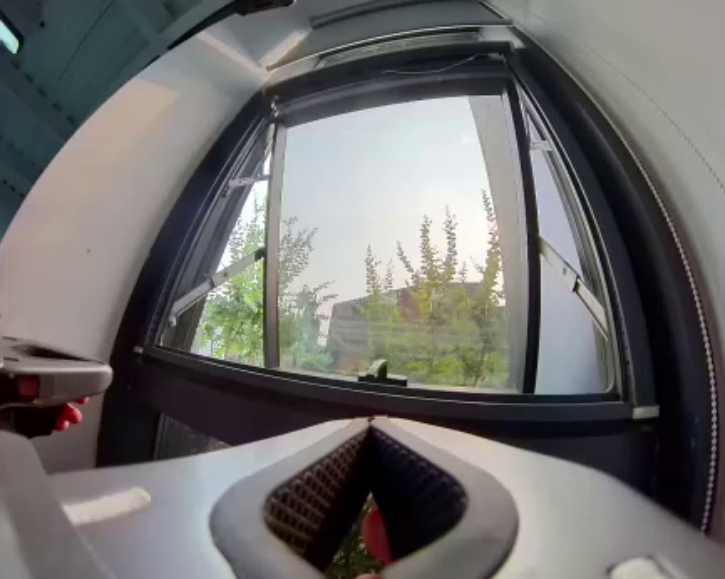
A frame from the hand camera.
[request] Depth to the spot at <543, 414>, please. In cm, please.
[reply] About 17.5 cm
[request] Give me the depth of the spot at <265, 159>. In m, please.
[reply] About 0.677 m
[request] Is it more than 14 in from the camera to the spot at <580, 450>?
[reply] No
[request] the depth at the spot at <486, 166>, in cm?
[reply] About 55.0 cm
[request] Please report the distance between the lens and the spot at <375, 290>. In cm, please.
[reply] About 62.4 cm
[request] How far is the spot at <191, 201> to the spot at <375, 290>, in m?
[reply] About 0.457 m
